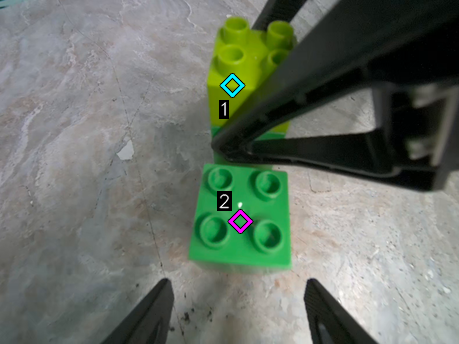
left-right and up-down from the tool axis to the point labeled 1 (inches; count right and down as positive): [0, -3]
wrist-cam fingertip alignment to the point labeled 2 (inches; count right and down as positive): [0, -2]
